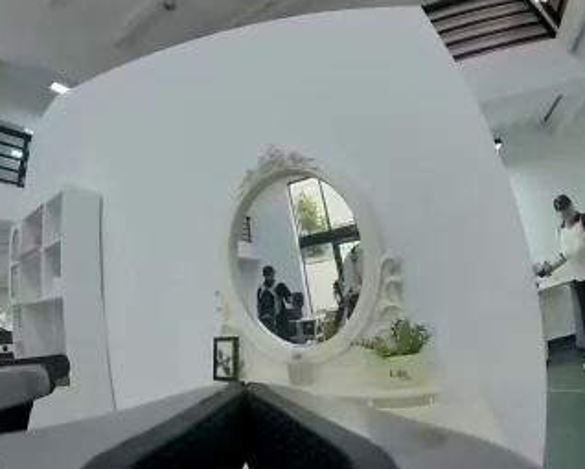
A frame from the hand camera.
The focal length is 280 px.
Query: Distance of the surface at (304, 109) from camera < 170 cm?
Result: yes
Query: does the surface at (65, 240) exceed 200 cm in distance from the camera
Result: no
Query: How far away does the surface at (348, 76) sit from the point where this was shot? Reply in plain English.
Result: Around 96.4 cm.
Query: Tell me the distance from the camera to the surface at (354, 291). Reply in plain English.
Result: Estimated at 84.4 cm.
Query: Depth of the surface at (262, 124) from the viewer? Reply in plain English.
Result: Maybe 107.5 cm.
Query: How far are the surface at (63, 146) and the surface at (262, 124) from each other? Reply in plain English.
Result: ~219.1 cm
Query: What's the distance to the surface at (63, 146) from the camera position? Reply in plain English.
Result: I'd say 198.2 cm.
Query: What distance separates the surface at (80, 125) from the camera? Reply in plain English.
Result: That's 188.6 cm.
